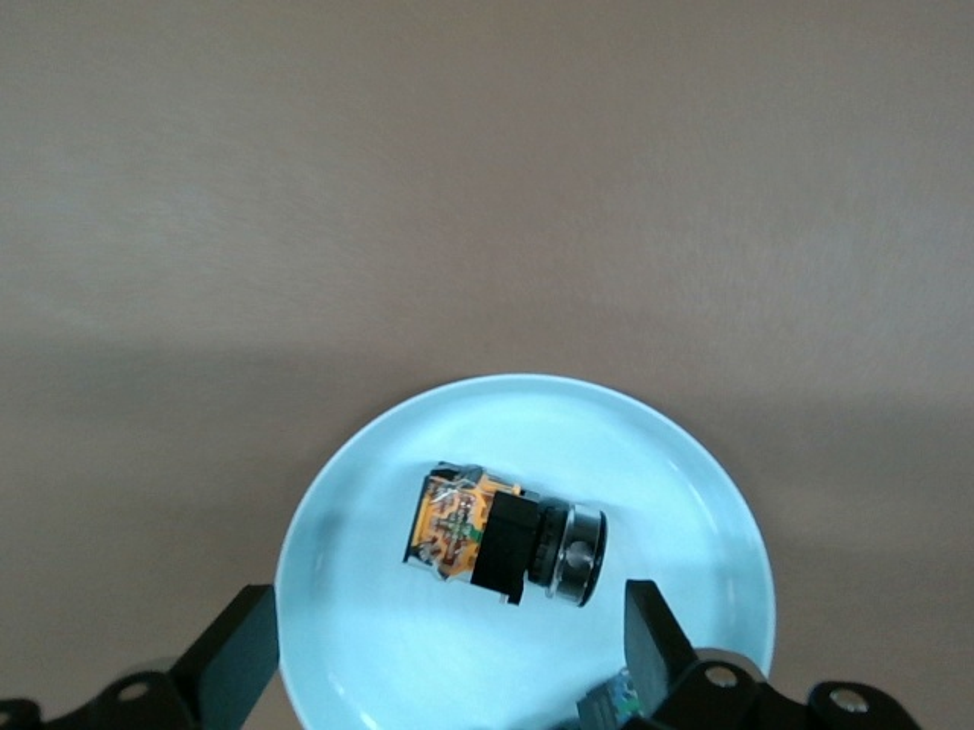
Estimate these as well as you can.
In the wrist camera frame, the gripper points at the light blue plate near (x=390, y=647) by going down.
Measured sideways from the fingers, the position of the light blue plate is 0.03 metres left.
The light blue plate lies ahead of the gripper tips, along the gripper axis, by 0.07 metres.
